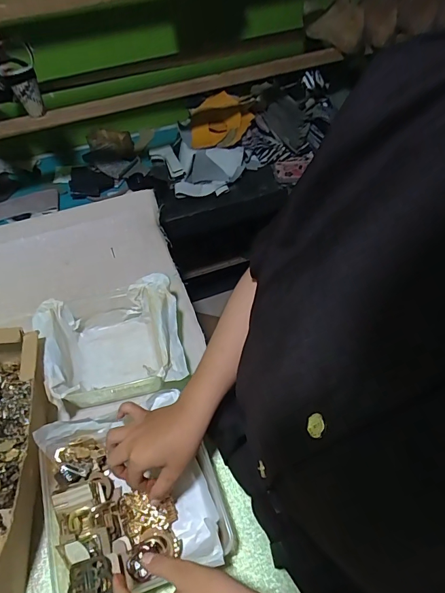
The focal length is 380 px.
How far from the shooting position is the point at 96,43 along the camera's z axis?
0.910 m

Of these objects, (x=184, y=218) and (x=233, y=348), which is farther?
(x=184, y=218)

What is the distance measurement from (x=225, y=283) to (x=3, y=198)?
0.820 m

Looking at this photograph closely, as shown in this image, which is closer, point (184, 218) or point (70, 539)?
point (70, 539)

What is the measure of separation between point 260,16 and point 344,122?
3.074 ft

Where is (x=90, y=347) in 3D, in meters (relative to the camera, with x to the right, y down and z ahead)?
(-0.216, 0.083, 0.605)

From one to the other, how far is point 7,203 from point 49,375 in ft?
2.218

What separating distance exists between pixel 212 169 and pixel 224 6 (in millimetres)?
439

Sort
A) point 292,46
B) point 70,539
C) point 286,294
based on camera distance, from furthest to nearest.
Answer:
point 292,46
point 70,539
point 286,294

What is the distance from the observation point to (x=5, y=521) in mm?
446

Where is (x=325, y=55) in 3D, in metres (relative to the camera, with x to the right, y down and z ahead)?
(0.233, -0.548, 0.915)

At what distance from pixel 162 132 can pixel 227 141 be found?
0.263 m

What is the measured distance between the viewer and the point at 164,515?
0.438 meters

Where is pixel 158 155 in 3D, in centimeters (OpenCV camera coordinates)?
(-17.9, -39.0, 107.5)

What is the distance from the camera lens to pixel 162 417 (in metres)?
0.427

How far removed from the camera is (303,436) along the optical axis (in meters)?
0.236

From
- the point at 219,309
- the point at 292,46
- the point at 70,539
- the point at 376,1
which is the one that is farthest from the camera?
the point at 219,309

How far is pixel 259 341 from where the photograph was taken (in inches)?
12.10

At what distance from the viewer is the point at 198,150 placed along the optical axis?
1005 mm

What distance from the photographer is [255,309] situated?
312 mm

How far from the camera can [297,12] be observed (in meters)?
0.998

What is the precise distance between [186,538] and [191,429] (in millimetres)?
153
